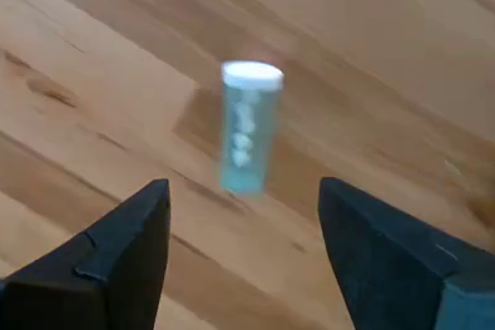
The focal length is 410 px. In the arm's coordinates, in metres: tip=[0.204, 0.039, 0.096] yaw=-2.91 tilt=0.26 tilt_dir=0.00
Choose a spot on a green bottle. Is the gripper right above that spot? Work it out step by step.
Green bottle: pixel (244, 131)
Spot straight below the gripper: (286, 100)
Gap right in the picture ≈ -0.020 m
Gap up in the picture ≈ -0.016 m
Picture right, in the arm's axes = (cos(yaw), sin(yaw)) = (cos(-2.91), sin(-2.91)) = (-0.973, -0.230)
Picture up, in the arm's axes = (-sin(yaw), cos(yaw)) = (0.230, -0.973)
Move = gap right × picture right + gap up × picture up = -0.020 × (-0.973, -0.230) + (-0.016) × (0.230, -0.973) = (0.016, 0.020) m
New position = tip + move = (0.204, 0.039) + (0.016, 0.020) = (0.220, 0.059) m
Length of the move = √(0.016² + 0.020²) = 0.026 m
Lined up (within 0.02 m)? 0.026 ≥ 0.02, so no
